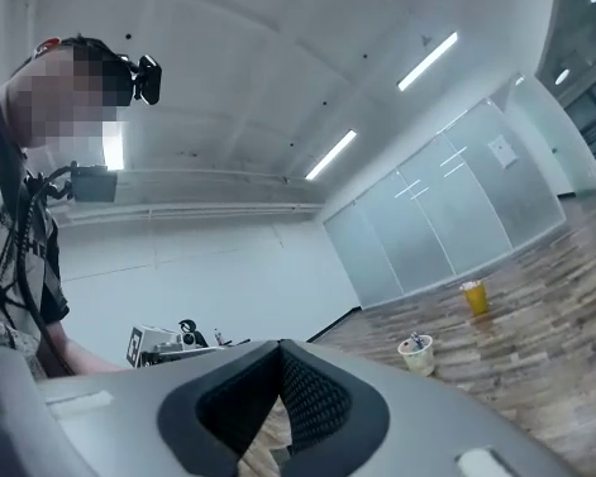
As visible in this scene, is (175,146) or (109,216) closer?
(109,216)

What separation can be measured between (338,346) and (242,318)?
1533 millimetres

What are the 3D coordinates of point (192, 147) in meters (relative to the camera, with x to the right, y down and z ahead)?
(-1.667, -1.494, 2.668)

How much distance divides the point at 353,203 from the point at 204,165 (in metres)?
3.099

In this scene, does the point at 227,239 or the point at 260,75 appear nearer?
the point at 260,75

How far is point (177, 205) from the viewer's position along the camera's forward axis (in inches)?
93.64

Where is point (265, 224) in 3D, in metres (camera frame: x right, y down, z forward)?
(-0.672, -0.290, 3.862)

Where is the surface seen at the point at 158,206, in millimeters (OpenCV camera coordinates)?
(-1858, -446, 2180)

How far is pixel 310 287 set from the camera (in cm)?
378.5

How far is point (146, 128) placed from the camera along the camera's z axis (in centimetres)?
194.4

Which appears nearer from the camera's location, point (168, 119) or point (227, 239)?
point (168, 119)

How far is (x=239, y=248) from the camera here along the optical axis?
3.285 m

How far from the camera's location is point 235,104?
236.8cm

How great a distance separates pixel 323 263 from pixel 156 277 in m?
3.277

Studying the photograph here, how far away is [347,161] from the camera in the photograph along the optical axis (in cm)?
406.1

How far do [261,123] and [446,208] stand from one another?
3.398m

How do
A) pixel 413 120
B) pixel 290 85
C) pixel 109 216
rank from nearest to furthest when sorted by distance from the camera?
pixel 109 216 → pixel 290 85 → pixel 413 120

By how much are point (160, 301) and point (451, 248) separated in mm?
4637

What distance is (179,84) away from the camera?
67.39 inches

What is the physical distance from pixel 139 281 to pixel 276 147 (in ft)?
10.651

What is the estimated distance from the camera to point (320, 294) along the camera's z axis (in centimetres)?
385.7

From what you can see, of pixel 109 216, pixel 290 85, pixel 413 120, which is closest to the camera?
pixel 109 216

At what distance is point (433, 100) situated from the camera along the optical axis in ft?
8.617
